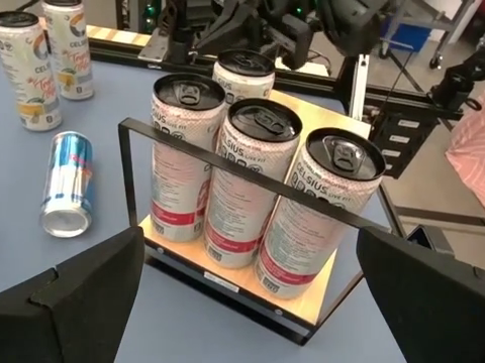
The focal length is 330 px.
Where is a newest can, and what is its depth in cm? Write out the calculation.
Location: (19, 36)
Edge pixels: (7, 76), (48, 63)
Apparent span = √((48 − 7)² + (76 − 63)²) = 43 px
Physical span ≈ 5.5 cm
Distance from the camera = focal length × physical span ÷ apparent span = 330 × 5.5 ÷ 43 = 42.2 cm
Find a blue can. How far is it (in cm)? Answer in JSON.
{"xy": [67, 207], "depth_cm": 33.7}
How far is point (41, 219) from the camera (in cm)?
33.9
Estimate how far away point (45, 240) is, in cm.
36.0
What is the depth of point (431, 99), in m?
0.75
